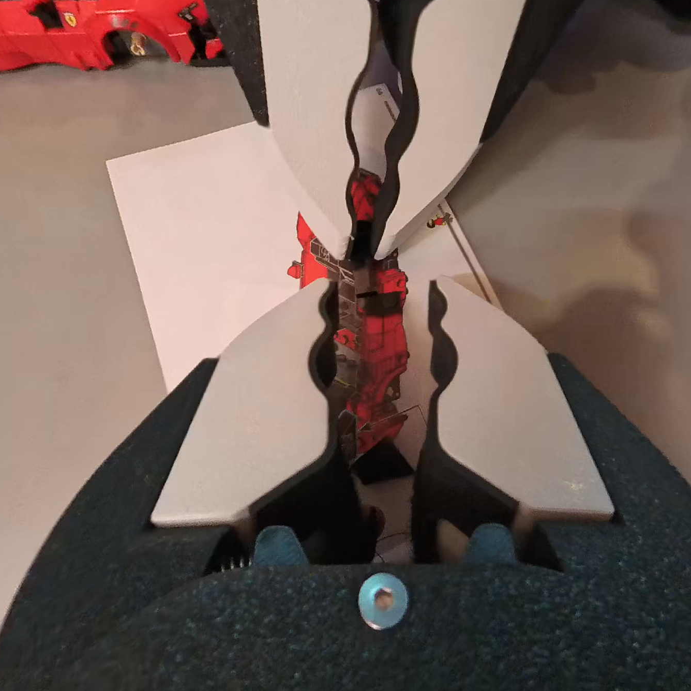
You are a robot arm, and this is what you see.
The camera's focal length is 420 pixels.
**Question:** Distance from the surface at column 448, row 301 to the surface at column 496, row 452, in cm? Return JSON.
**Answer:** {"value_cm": 4.9}

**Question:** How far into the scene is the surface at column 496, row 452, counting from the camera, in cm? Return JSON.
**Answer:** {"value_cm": 7.1}

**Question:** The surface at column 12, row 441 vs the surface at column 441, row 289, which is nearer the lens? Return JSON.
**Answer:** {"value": "surface at column 441, row 289"}

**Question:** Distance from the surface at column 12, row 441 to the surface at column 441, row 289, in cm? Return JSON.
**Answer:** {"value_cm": 15.2}

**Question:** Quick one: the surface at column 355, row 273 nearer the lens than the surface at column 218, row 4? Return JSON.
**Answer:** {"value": false}

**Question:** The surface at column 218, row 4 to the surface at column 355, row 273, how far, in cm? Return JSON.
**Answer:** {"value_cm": 9.3}

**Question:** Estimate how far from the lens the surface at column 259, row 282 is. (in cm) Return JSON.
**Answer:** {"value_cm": 16.5}

